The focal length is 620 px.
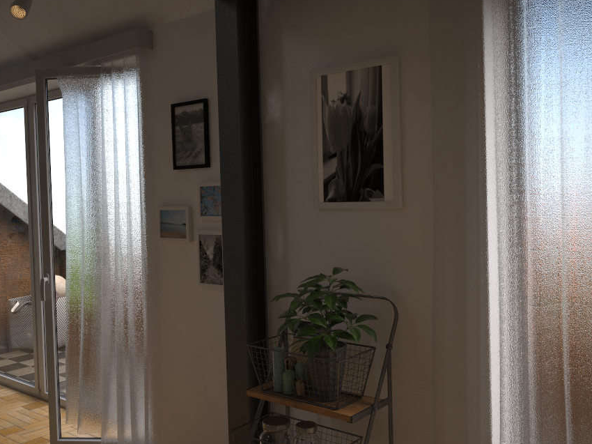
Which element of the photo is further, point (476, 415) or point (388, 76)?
point (388, 76)

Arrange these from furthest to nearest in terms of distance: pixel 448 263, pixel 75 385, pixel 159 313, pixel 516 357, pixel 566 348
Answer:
pixel 75 385 > pixel 159 313 > pixel 448 263 > pixel 516 357 > pixel 566 348

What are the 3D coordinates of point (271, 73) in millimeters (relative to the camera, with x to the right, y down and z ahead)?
(-106, -658, 2723)

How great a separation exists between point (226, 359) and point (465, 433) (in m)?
1.08

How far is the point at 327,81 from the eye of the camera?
251cm

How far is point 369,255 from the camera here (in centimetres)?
245

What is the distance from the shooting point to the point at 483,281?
2107 millimetres

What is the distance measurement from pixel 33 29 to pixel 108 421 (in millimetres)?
2346

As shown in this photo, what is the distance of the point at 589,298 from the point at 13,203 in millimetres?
4298

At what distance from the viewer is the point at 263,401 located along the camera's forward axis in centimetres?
250

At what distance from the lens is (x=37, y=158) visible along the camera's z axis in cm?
453

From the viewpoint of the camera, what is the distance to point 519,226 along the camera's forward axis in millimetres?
2043

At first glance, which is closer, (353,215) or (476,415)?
(476,415)

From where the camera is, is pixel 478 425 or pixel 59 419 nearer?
pixel 478 425

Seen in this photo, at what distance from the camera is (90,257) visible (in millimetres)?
3534

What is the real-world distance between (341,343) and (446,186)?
70cm

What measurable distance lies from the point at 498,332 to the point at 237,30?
5.24 feet

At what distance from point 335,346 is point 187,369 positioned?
4.35 feet

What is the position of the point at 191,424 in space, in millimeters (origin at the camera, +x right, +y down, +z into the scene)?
(-539, 1039, 3207)

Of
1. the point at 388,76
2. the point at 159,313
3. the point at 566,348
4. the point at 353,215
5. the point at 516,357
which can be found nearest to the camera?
the point at 566,348

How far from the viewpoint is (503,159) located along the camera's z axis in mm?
2023

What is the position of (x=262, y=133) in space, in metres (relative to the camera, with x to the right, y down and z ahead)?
(-0.15, -0.40, 2.78)

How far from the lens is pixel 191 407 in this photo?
3199 mm
